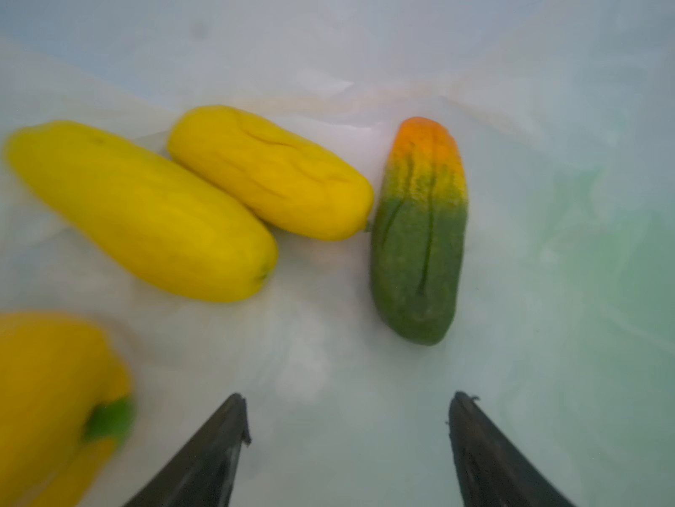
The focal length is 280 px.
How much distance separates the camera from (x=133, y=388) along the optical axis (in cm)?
13.6

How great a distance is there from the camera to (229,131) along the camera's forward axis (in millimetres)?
140

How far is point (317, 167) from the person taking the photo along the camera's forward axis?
13.8 cm

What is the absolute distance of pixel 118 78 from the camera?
206 mm

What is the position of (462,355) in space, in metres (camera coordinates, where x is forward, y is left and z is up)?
(0.170, -0.075, -0.056)

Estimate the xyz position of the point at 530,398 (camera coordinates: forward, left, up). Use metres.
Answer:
(0.167, -0.113, -0.079)

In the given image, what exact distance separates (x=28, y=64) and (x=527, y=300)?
1.240 ft

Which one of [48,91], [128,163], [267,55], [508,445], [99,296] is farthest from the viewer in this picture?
[267,55]

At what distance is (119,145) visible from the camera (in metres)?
0.13

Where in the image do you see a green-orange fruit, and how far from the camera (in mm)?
(418,237), 156 mm

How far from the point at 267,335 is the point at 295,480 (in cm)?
6.3

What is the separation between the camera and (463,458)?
0.281 ft

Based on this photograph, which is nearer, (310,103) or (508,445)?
(508,445)

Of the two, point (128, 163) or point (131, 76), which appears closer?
point (128, 163)

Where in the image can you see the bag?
(576,132)

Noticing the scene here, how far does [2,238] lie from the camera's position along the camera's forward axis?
151 mm

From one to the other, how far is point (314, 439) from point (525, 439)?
4.58 inches

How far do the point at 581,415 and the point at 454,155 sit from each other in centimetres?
16.4

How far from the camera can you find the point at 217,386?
0.14m
